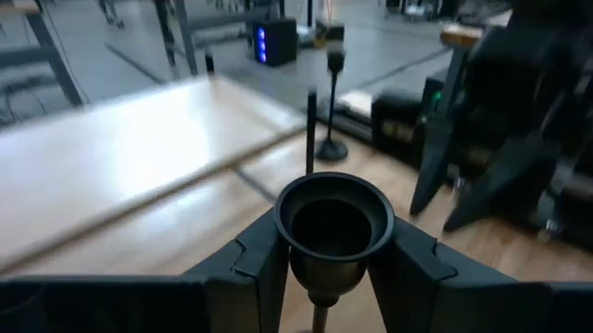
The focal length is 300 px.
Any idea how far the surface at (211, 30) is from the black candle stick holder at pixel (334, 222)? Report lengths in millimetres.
3883 mm
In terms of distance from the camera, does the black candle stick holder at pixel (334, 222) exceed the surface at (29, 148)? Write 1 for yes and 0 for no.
0
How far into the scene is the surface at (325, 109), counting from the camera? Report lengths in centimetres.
61.5 cm
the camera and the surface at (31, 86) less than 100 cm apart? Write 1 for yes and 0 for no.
0
